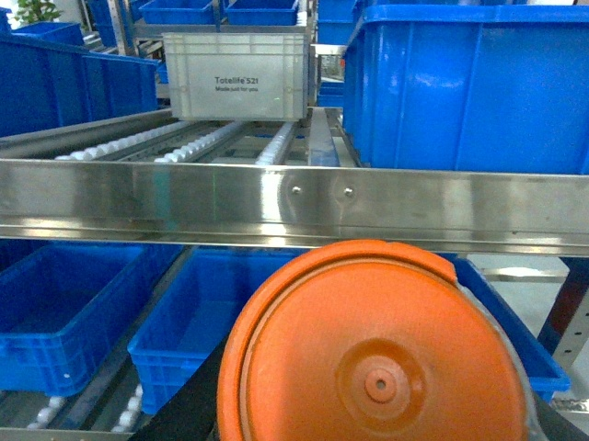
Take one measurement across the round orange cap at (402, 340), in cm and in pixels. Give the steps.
Actual size ≈ 5.1 cm
Endpoints: (228, 340), (503, 340)
Apparent size = 503 - 228 = 275 px
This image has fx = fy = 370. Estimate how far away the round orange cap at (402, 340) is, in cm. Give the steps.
Distance from the camera = focal length × actual size / apparent size = 370 × 5.1 / 275 = 6.9 cm
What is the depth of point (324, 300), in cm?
6.8
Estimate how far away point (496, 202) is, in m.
0.41
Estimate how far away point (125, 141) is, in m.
0.71
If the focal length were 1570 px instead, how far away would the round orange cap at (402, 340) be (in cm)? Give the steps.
Distance from the camera = focal length × actual size / apparent size = 1570 × 5.1 / 275 = 29.1 cm
